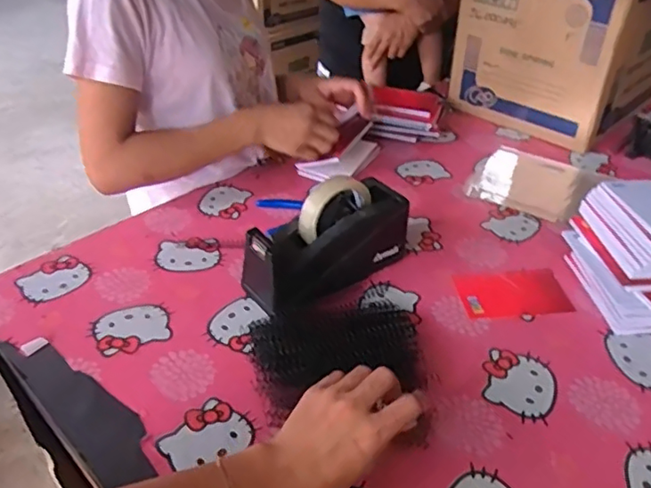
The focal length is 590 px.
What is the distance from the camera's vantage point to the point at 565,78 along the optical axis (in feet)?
3.281

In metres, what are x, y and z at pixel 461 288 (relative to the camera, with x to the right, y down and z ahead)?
(0.170, 0.056, 0.735)

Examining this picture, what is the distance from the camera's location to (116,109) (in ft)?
2.535

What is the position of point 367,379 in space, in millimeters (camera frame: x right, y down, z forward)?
(34, 111, 484)

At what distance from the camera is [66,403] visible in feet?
1.911

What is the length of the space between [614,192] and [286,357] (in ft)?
1.434

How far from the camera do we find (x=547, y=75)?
1.020 meters

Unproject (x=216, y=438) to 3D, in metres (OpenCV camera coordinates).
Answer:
(-0.101, 0.181, 0.547)

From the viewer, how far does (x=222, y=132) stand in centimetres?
85.5

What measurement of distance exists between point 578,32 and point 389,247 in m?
0.517

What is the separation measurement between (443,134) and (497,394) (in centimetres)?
59.6

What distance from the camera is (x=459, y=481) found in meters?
0.516

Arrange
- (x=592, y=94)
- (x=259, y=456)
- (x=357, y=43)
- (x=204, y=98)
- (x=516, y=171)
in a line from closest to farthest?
(x=259, y=456), (x=204, y=98), (x=592, y=94), (x=516, y=171), (x=357, y=43)

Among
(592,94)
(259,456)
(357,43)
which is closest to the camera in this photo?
(259,456)

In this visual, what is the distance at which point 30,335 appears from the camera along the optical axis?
2.113 ft

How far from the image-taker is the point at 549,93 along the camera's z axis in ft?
3.391

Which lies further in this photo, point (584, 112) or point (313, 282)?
point (584, 112)

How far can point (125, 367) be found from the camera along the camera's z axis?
61.5 cm

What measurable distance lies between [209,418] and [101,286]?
0.829 feet

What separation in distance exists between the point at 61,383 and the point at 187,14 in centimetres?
50.5

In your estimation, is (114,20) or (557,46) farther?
(557,46)

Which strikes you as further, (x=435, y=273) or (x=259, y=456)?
(x=435, y=273)

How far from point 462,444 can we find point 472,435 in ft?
0.053
